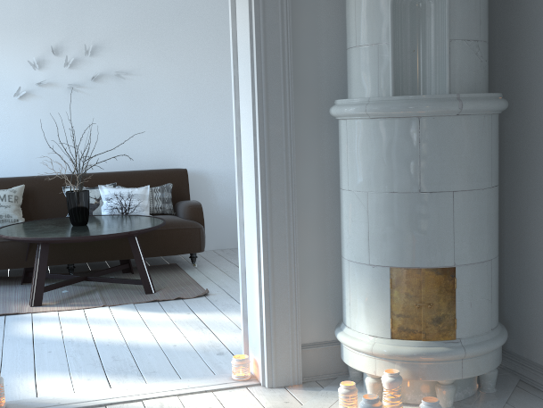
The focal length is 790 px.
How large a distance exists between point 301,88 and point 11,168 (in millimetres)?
4241

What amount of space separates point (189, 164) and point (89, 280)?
6.27 ft

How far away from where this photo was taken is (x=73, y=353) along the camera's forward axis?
4421mm

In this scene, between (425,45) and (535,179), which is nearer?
(425,45)

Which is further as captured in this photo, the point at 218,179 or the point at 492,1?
the point at 218,179

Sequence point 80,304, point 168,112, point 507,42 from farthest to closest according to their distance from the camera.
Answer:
point 168,112 > point 80,304 > point 507,42

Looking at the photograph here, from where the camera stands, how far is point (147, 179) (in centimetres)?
727

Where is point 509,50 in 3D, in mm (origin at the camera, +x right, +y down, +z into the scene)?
(1129, -728, 3796)

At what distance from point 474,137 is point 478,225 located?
0.37m

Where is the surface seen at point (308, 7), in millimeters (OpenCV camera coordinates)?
(169, -912, 3694)

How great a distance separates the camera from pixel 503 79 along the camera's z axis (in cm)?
386

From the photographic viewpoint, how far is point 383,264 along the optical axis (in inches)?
133

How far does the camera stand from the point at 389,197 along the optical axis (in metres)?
3.33

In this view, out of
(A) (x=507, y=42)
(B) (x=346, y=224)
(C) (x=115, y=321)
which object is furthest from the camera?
(C) (x=115, y=321)

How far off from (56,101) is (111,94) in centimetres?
51

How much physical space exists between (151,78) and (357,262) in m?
4.47

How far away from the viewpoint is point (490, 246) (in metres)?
3.44

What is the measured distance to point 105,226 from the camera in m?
6.01

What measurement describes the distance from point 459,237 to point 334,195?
2.35 feet

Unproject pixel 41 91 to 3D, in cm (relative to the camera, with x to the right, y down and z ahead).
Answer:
(-210, -102, 715)

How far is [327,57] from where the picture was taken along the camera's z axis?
12.3 feet

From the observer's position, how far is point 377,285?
11.2 ft
